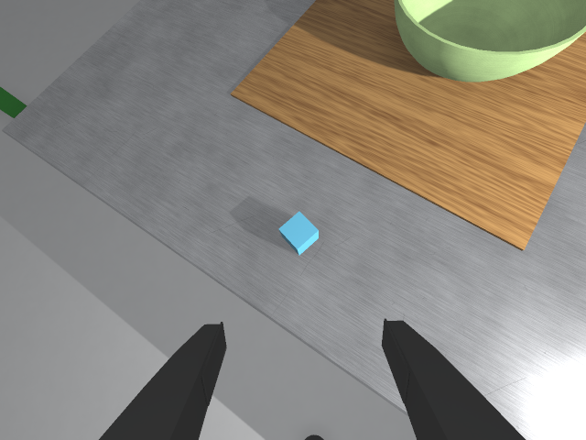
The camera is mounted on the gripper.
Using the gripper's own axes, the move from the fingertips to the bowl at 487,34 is 20 cm to the right, 18 cm up and 25 cm forward.
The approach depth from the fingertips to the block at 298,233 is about 11 cm.
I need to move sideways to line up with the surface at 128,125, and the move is 20 cm to the left.
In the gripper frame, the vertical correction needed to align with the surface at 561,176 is 4 cm up.
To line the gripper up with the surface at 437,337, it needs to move 11 cm to the right.
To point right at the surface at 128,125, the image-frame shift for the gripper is up.
